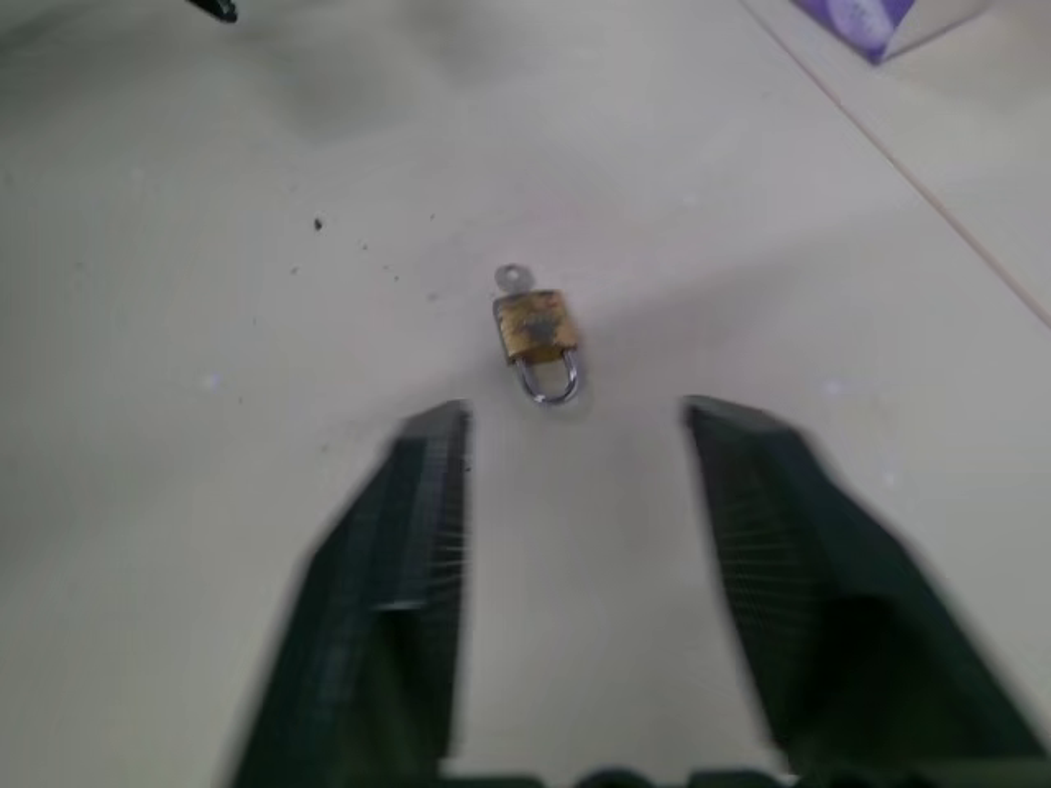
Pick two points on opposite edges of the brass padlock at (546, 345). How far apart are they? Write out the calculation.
Actual size ≈ 2.4 cm
Edges: (507, 356), (577, 337)
Size in the image = sqrt((577 - 507)^2 + (356 - 337)^2) = 73 px
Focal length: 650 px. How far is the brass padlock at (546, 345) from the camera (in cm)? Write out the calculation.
Depth = focal length * actual size / size in the image = 650 * 2.4 / 73 = 21.4 cm
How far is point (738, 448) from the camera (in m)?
0.080
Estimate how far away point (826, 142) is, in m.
0.280
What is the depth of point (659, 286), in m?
0.236
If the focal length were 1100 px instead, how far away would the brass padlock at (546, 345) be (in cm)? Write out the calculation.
Depth = focal length * actual size / size in the image = 1100 * 2.4 / 73 = 36.2 cm
